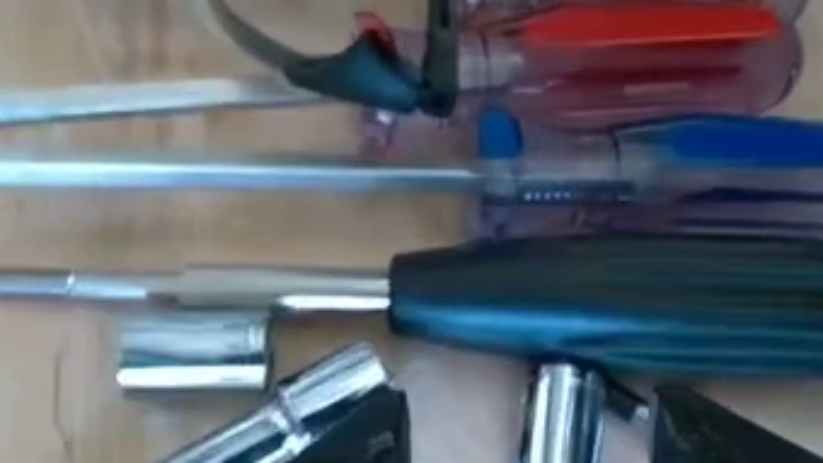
1. The length of the small metal socket at 194,352 is what? Use cm. A rough figure will do.
3 cm
2. What is the distance between the camera and the small metal socket at 194,352? Use cm. A rough figure will do.
14 cm
